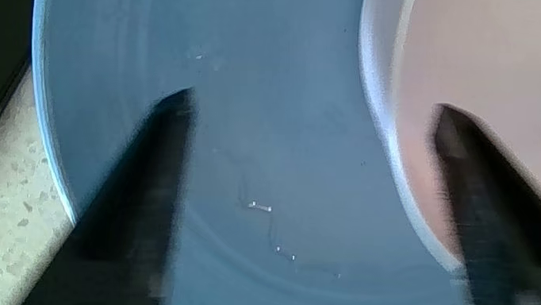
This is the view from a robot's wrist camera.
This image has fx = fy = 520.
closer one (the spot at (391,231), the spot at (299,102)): The spot at (299,102).
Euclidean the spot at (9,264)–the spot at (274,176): 80 mm.
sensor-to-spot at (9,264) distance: 147 mm.
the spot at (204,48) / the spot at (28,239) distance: 74 mm.
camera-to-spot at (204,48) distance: 131 mm.
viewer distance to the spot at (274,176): 149 mm.
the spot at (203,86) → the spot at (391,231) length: 77 mm.
